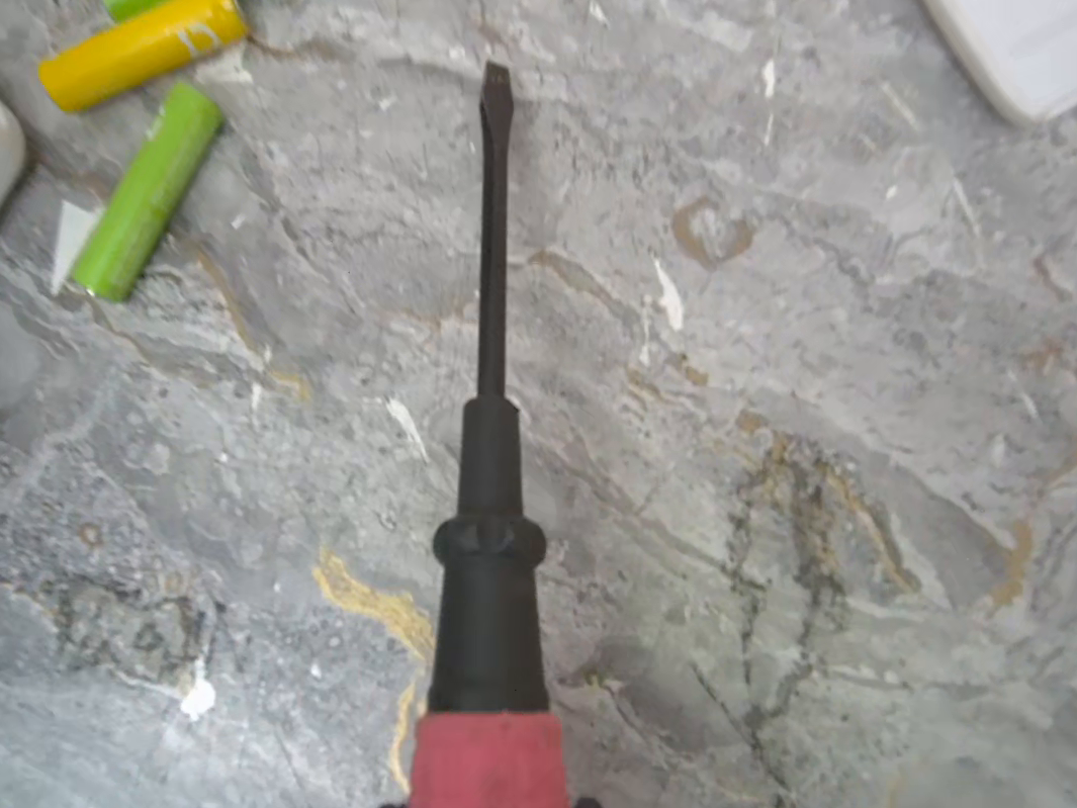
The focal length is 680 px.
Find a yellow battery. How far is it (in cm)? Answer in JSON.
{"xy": [189, 24], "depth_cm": 13.5}
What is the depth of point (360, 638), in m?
0.132
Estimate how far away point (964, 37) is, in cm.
11.7
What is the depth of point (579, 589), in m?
0.126
